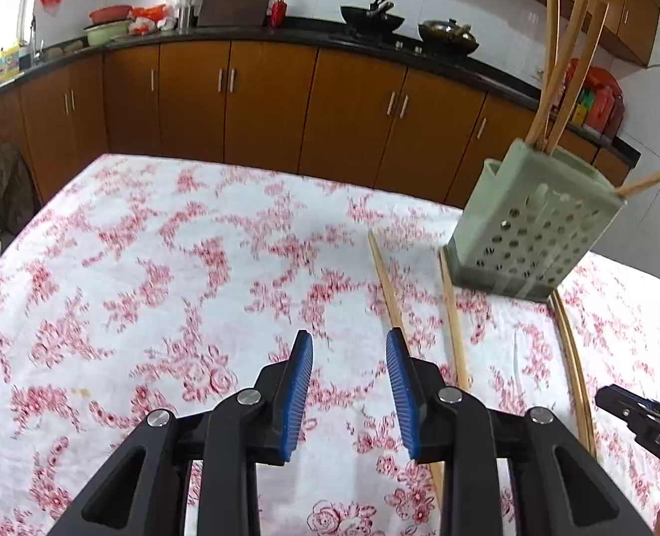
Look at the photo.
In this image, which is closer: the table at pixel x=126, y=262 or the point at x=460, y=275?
the table at pixel x=126, y=262
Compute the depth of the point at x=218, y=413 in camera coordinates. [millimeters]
71 mm
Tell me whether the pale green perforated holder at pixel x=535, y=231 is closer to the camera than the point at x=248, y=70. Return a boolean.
true
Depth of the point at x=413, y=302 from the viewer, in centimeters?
23.7 cm
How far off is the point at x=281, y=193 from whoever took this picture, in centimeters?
30.6 cm
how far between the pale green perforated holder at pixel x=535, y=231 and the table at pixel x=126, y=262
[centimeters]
33.4 cm
